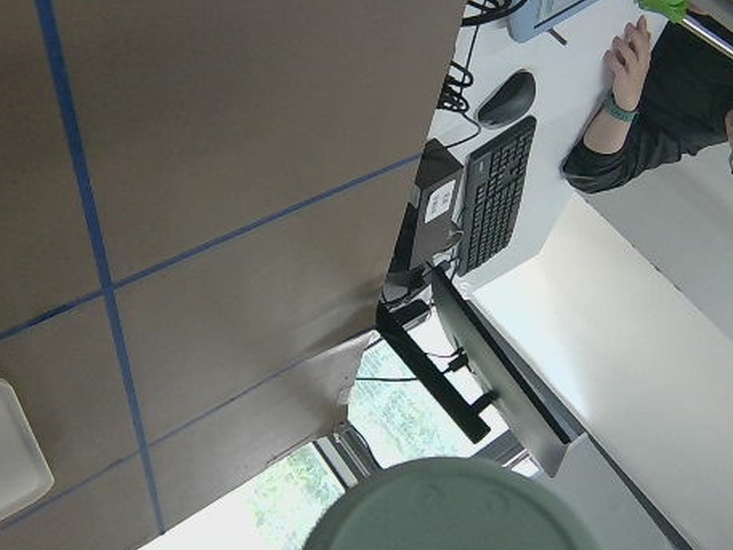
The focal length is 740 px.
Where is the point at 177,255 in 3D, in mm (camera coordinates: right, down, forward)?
(-190, -20, 755)

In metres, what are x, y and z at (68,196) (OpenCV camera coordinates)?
(-0.239, -0.063, 0.603)

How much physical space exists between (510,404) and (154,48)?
33.48 inches

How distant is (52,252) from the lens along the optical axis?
639 millimetres

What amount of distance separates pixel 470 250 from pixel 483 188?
0.226 meters

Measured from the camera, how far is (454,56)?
961 millimetres

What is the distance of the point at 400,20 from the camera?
69.0 cm

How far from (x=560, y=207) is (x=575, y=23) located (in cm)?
68.8

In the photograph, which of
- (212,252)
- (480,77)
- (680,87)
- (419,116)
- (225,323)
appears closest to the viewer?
(212,252)

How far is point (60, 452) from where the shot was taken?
2.988ft

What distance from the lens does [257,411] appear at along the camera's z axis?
1.212m

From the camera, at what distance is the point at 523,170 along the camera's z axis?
1.389 meters

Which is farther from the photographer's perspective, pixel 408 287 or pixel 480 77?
pixel 408 287

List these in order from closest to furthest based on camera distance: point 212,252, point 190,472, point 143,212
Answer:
1. point 143,212
2. point 212,252
3. point 190,472

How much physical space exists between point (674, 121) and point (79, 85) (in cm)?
129.1

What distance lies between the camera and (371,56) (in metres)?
0.705

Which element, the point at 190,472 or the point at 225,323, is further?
the point at 190,472

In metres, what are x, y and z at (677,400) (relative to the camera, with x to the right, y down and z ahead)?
(1.085, 0.436, 2.581)

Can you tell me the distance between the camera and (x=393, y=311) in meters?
1.441

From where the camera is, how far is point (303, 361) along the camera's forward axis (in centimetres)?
117.5

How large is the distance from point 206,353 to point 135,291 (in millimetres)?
215

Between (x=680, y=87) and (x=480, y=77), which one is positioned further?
(x=680, y=87)

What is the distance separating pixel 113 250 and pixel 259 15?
257 mm
